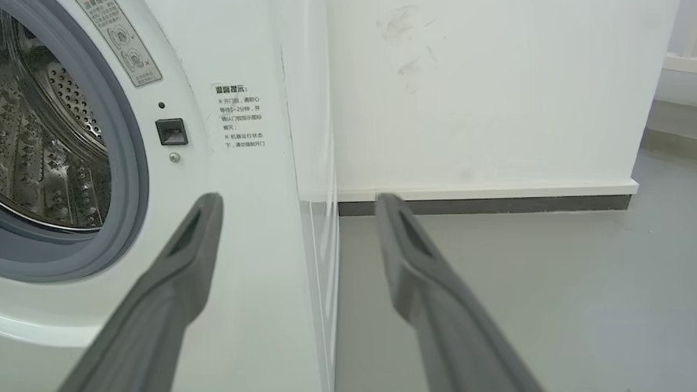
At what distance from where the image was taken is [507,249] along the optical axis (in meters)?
0.915

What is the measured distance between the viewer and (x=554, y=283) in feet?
2.710

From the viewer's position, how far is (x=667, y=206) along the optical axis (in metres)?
1.029

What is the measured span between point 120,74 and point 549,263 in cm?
86.9

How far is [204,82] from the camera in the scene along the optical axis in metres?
0.259

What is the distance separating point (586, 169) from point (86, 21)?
1021mm

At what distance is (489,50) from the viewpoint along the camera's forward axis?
835 mm

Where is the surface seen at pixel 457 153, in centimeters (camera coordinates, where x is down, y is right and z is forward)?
(-10.1, 24.8, 94.8)

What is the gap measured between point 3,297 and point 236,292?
1.016ft

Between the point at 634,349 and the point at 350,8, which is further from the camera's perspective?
the point at 350,8

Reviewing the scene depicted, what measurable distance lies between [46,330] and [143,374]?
1.677 ft

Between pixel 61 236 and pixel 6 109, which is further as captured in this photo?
pixel 6 109

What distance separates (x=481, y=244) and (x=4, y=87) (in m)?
1.005

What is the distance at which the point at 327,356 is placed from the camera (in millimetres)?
504

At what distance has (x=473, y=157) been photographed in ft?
3.127

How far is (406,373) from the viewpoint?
660mm

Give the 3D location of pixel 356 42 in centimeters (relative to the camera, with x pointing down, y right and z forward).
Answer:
(-32.7, 1.6, 82.8)

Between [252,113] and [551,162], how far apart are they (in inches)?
34.06

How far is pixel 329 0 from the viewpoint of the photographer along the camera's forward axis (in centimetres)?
77.9

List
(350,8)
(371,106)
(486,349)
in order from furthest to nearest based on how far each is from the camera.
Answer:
(371,106) → (350,8) → (486,349)

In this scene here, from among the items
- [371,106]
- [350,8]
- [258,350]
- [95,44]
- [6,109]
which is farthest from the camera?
[371,106]

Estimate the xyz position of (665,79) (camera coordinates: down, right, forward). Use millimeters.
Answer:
(-384, 1032, 1382)

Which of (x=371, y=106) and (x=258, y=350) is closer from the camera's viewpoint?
(x=258, y=350)
